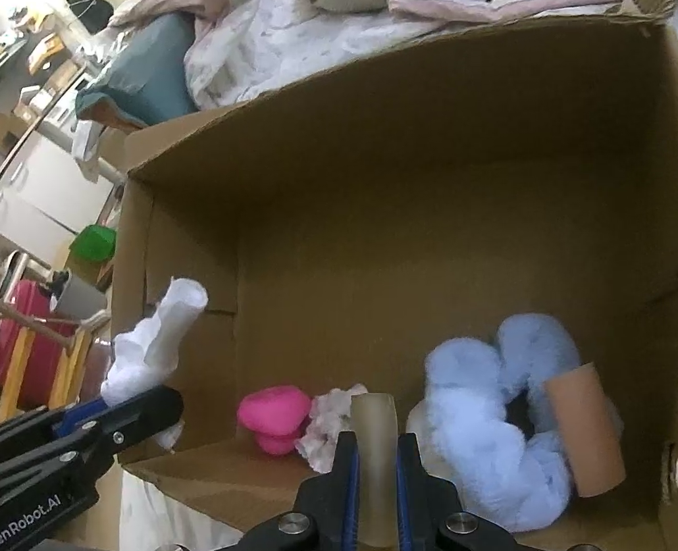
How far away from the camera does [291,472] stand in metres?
0.206

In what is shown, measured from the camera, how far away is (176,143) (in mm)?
198

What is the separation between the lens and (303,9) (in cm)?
73.3

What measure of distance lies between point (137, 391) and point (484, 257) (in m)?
0.182

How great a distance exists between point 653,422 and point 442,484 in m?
0.128

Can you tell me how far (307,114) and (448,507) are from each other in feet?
0.539

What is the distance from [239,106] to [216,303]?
15.6 cm

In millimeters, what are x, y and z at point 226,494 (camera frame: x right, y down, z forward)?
(-59, 105, 174)

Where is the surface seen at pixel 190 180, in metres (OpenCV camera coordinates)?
(-0.095, -0.063, 0.245)

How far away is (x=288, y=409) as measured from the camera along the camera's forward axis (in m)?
0.221

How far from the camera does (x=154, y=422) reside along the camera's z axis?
0.521 ft

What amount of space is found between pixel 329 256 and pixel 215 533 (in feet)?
0.699

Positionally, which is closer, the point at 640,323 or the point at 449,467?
the point at 449,467

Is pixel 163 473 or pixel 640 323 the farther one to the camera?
pixel 163 473

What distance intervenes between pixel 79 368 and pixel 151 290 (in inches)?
56.38

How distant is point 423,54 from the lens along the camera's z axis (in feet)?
0.425

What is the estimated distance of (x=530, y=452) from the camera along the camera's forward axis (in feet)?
0.422

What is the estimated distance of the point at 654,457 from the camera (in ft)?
0.415

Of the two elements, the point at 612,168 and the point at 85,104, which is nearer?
the point at 612,168

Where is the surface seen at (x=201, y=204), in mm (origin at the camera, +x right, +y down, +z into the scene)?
(-99, -53, 277)

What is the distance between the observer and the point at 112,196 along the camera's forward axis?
250.8cm

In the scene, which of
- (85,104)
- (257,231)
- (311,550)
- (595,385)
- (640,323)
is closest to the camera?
(311,550)

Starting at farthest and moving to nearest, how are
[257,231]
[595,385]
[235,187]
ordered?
[257,231], [235,187], [595,385]
